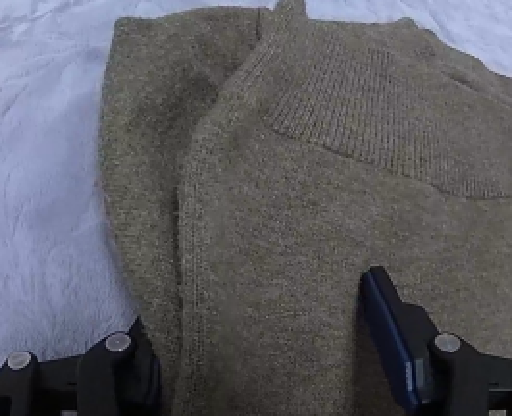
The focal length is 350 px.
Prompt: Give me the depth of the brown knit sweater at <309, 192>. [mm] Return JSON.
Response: {"value_mm": 121}

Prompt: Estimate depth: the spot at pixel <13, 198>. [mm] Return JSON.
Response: {"value_mm": 108}

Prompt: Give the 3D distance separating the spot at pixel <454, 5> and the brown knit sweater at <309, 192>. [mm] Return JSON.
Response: {"value_mm": 235}

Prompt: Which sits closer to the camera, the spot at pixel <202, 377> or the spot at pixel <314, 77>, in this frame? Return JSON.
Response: {"value": "spot at pixel <202, 377>"}

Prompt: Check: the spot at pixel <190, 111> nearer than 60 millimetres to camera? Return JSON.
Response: {"value": false}

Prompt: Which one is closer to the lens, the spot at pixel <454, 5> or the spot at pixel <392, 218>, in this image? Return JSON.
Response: {"value": "spot at pixel <392, 218>"}

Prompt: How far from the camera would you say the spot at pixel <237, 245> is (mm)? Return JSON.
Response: {"value_mm": 108}

